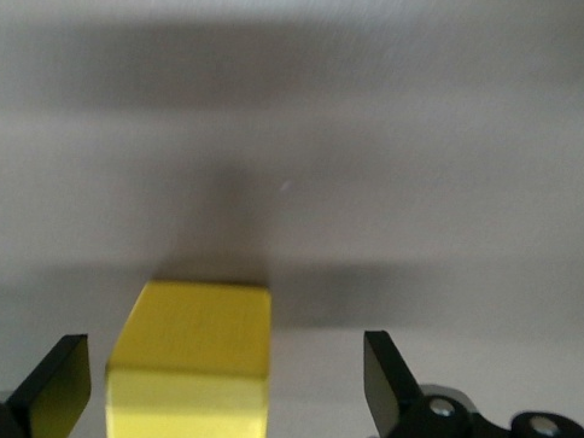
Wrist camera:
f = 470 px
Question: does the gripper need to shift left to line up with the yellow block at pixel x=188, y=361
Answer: Yes.

